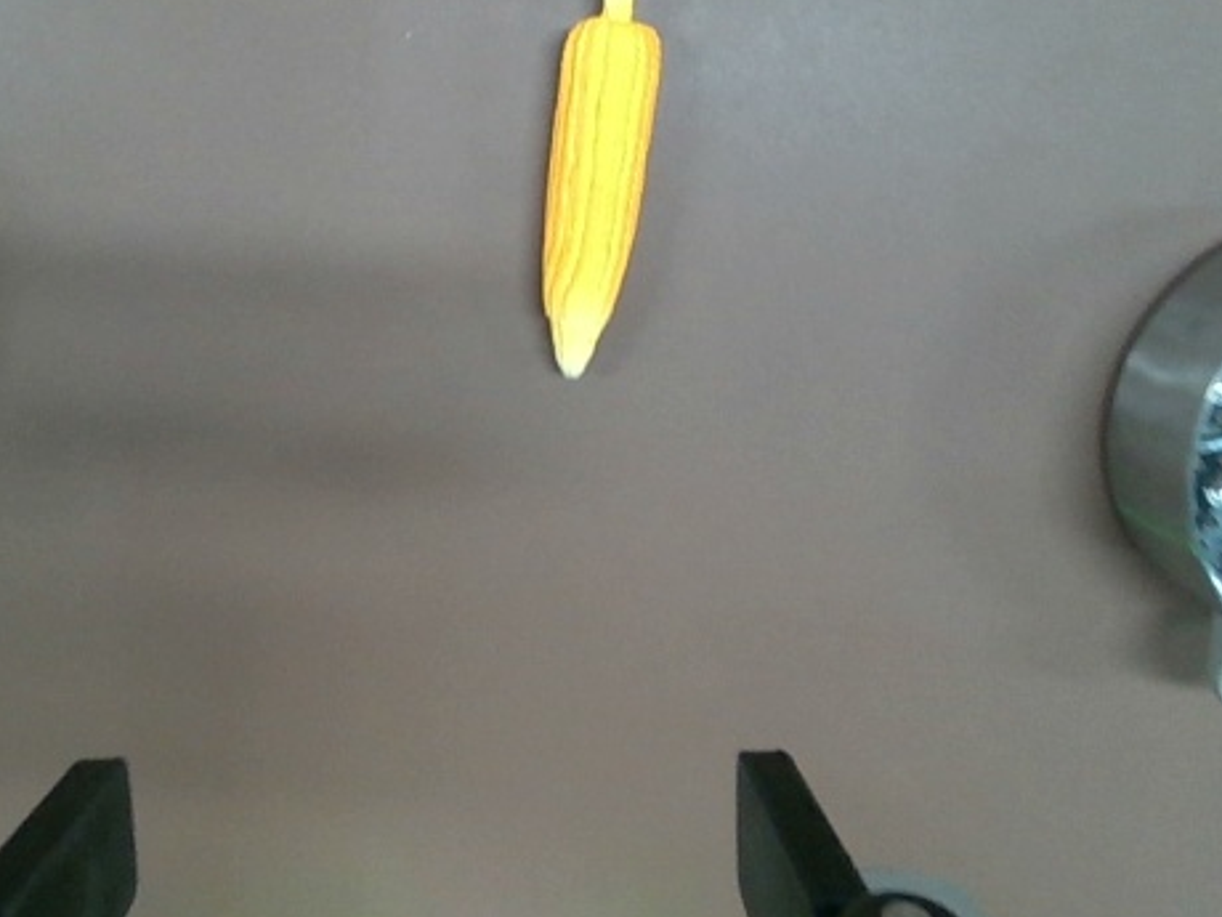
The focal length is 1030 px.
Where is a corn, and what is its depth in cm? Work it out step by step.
Location: (609, 75)
Edge pixels: (552, 161), (644, 172)
Size in the image = √((644 - 552)² + (172 - 161)²) = 93 px
Actual size ≈ 4.6 cm
Distance = focal length × actual size / size in the image = 1030 × 4.6 / 93 = 50.9 cm
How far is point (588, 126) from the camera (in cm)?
50.2
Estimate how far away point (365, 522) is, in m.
0.60
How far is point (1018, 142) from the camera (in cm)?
53.1
